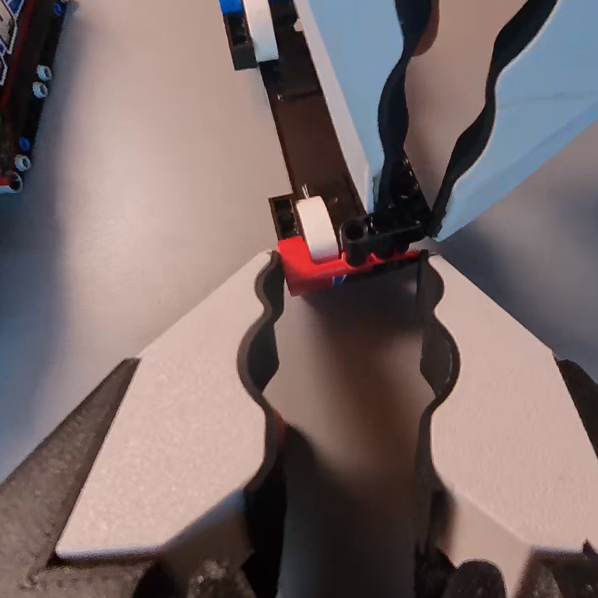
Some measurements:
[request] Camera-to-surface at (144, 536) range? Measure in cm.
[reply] approx. 6.6 centimetres
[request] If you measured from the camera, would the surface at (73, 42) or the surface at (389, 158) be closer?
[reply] the surface at (389, 158)
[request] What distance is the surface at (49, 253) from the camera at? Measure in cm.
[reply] approx. 18.4 centimetres
